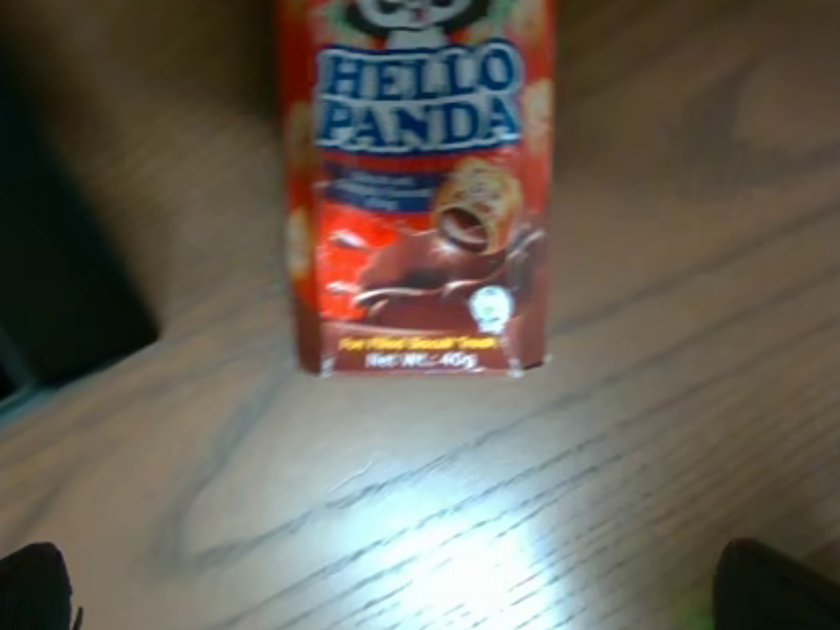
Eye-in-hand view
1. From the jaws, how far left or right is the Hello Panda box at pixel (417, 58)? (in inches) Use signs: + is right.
+0.3
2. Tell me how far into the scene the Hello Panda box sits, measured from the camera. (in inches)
6.7
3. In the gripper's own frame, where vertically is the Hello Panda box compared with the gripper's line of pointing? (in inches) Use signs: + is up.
+2.7
